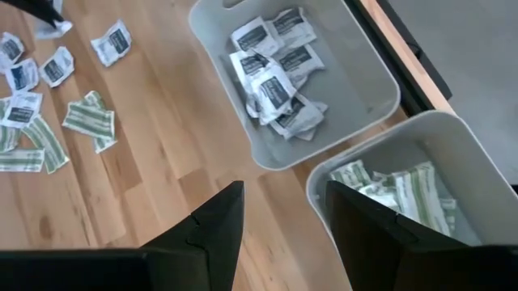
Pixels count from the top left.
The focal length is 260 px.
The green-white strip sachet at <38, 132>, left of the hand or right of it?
Left.

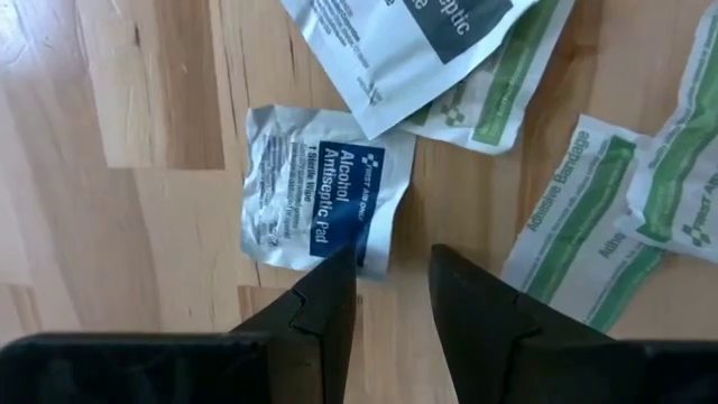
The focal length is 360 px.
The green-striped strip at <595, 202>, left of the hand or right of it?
Right.

